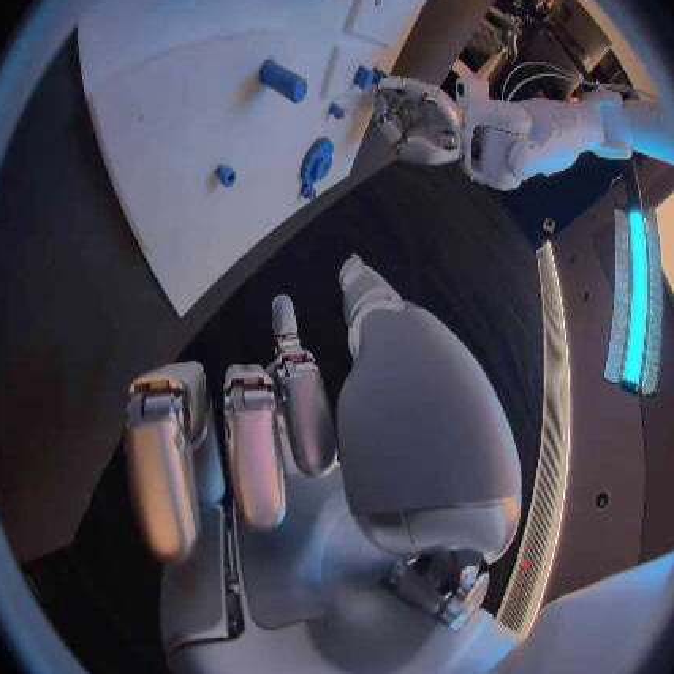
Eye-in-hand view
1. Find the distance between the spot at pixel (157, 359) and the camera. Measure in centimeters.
21.9
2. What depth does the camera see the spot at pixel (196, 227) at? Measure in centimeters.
16.7
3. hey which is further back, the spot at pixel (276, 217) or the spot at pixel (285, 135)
spot at pixel (276, 217)
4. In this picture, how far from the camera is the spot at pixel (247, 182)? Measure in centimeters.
19.1
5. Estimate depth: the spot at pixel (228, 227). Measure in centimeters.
21.0
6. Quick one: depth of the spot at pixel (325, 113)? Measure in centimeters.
20.9
